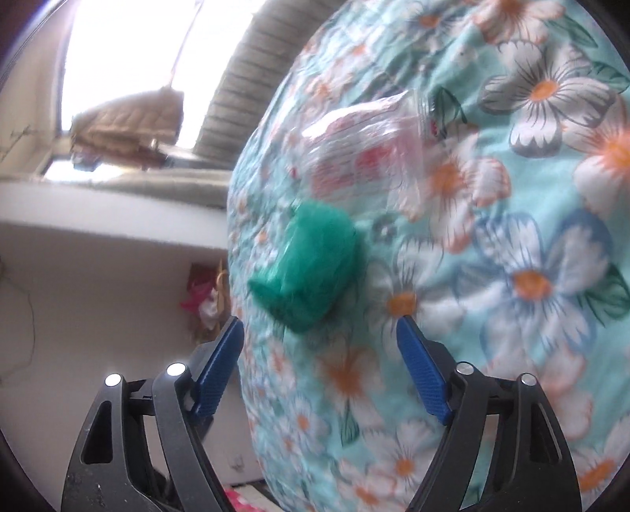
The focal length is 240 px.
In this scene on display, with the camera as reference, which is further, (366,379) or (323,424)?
(323,424)

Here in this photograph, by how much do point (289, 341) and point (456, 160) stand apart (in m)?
0.201

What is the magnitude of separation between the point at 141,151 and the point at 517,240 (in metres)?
2.032

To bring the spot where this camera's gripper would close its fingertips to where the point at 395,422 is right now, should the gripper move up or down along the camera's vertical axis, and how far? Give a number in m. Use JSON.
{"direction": "down", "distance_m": 0.060}

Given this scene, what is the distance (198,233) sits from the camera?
1.197 m

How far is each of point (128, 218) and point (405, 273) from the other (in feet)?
4.516

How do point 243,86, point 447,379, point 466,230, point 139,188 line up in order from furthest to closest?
1. point 243,86
2. point 139,188
3. point 466,230
4. point 447,379

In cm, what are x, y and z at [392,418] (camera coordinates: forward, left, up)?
(11.9, -4.2, -9.5)

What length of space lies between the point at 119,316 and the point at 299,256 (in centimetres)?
154.1

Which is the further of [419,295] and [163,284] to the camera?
[163,284]

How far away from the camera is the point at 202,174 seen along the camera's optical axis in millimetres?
1344

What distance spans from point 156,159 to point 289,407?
75.70 inches

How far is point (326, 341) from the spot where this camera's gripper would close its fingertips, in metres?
0.055

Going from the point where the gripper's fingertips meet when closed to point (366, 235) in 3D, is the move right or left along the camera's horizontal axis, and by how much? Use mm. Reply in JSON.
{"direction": "right", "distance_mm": 27}

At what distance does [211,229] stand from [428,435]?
1.367 m

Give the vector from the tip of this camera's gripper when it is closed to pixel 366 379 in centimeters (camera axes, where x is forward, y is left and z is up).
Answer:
(1.1, -2.7, -4.0)

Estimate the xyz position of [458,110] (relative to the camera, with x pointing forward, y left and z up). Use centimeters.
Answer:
(9.7, -7.3, 8.0)

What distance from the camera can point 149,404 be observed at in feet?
0.172

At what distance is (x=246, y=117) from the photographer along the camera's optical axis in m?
1.981

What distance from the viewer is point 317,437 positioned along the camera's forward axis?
0.557ft

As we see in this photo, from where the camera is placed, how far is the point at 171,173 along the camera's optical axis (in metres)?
1.239

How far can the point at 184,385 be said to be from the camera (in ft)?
0.206

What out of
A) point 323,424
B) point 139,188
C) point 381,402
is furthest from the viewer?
point 139,188

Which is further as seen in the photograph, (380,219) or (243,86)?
(243,86)

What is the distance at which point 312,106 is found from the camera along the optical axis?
214 millimetres

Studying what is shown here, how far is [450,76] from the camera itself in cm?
9.5

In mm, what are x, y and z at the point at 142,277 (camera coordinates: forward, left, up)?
(1121, 1039, -101)
